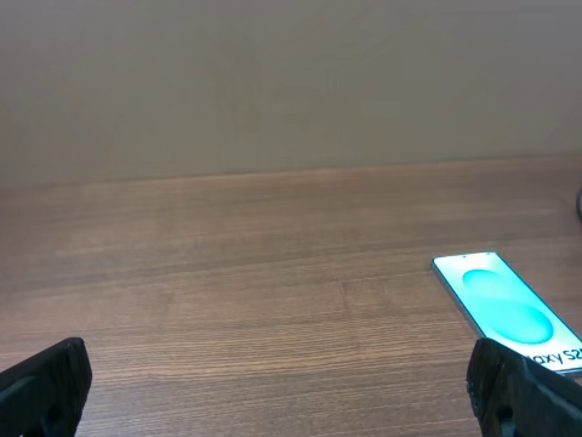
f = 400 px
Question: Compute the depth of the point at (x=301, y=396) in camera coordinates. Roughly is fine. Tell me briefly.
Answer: Roughly 28 cm.

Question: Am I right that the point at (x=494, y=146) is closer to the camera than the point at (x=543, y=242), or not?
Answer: No

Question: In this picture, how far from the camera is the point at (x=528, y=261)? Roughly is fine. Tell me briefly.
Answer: About 40 cm from the camera.

